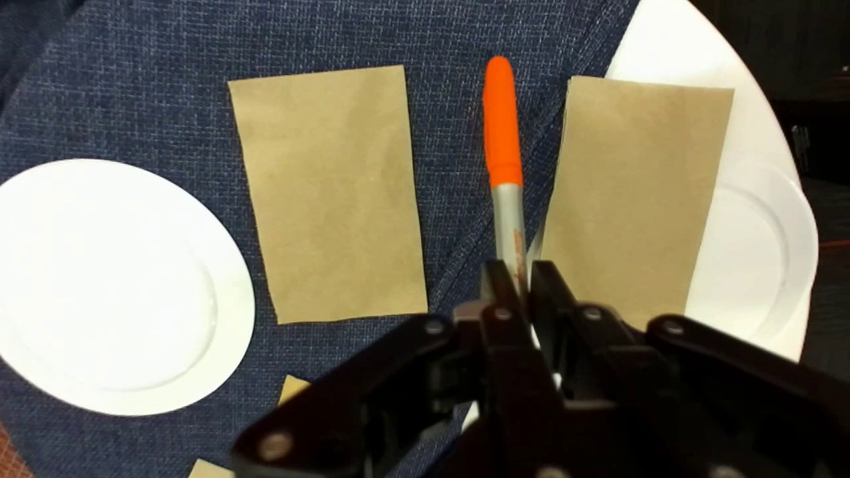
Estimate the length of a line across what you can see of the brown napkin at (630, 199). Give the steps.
Actual size ≈ 10.4 cm
Opposite edges: (555, 187), (707, 213)
Size in the image = sqrt((707 - 555)^2 + (213 - 187)^2) = 154 px
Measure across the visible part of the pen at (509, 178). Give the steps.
Actual size ≈ 1.2 cm
Opposite edges: (490, 180), (522, 178)
Size in the image = sqrt((522 - 490)^2 + (180 - 178)^2) = 32 px
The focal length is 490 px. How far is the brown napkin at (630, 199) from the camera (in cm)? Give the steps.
Distance = focal length * actual size / size in the image = 490 * 10.4 / 154 = 33.1 cm
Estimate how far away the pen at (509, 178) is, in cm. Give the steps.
Distance = focal length * actual size / size in the image = 490 * 1.2 / 32 = 18.4 cm
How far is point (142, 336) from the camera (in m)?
0.341
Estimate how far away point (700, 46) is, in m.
0.292
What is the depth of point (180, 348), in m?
0.344
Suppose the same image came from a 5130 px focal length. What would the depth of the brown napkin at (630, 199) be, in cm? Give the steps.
Distance = focal length * actual size / size in the image = 5130 * 10.4 / 154 = 346.4 cm
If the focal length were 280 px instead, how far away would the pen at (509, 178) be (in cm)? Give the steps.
Distance = focal length * actual size / size in the image = 280 * 1.2 / 32 = 10.5 cm
